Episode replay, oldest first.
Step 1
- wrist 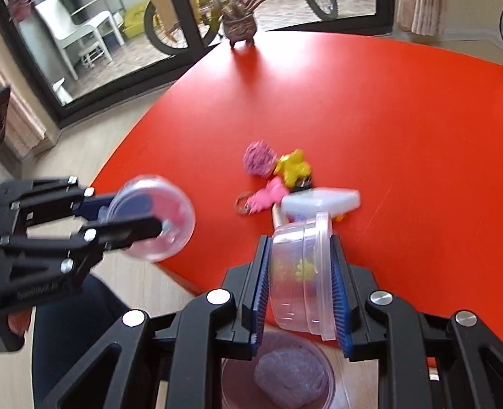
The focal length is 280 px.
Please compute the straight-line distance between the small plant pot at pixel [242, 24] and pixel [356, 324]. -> 56.7 centimetres.
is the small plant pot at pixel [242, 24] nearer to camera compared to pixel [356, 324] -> No.
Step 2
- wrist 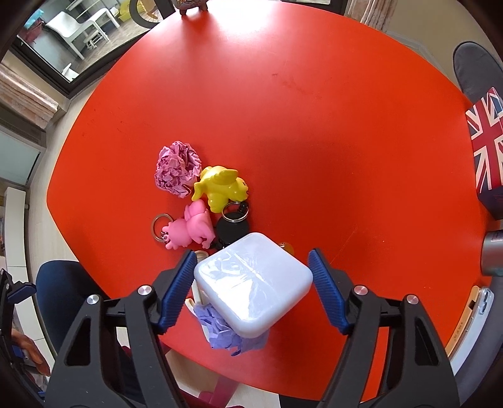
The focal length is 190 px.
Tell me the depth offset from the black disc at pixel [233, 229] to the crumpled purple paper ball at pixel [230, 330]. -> -4.9 centimetres.
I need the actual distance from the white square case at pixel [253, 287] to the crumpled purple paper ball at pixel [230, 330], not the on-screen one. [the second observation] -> 2.9 centimetres.
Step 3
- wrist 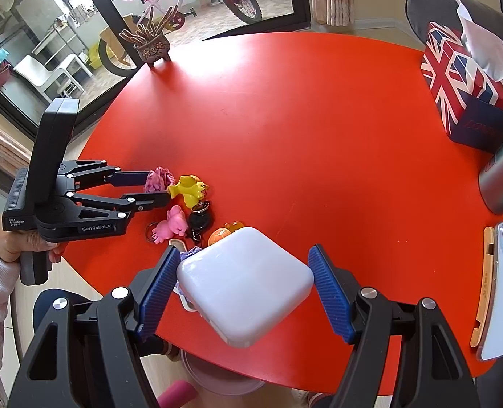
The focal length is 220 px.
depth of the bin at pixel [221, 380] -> 41.4 centimetres.
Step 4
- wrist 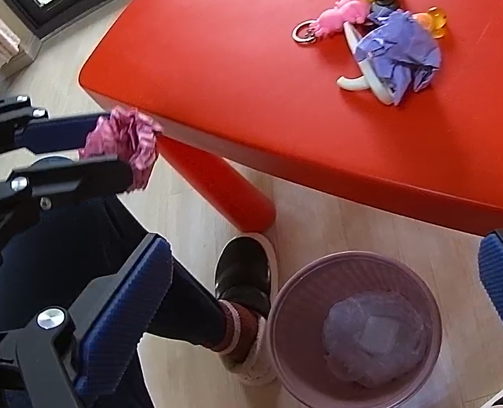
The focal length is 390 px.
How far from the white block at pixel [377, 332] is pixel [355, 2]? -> 49.1 centimetres.
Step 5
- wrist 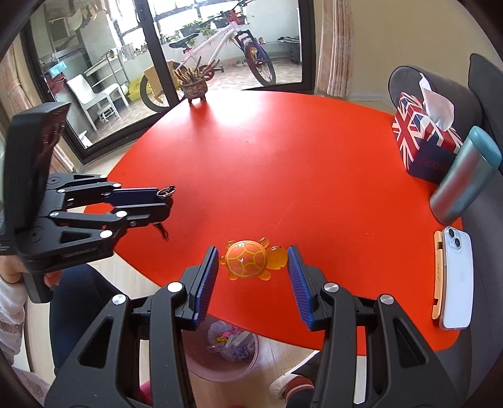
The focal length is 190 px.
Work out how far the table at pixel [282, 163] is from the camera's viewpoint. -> 30.6 centimetres.
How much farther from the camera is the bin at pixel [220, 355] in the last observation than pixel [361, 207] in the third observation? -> 26.8 centimetres.
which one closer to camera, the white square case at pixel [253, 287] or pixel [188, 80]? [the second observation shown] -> The white square case at pixel [253, 287].
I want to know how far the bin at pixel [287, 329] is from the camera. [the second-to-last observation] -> 51.2 centimetres.
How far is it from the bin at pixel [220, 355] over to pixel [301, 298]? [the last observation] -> 58.9 centimetres.
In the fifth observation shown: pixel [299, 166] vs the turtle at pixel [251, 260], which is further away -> Pixel [299, 166].
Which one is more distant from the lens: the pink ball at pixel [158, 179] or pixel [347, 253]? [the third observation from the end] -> The pink ball at pixel [158, 179].
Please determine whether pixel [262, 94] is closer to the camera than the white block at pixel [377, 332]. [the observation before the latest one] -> Yes.
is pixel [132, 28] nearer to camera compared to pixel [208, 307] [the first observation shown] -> No.
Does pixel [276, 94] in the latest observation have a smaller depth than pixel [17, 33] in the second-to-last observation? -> Yes.
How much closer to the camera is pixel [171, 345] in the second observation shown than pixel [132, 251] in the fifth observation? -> 11.1 centimetres.
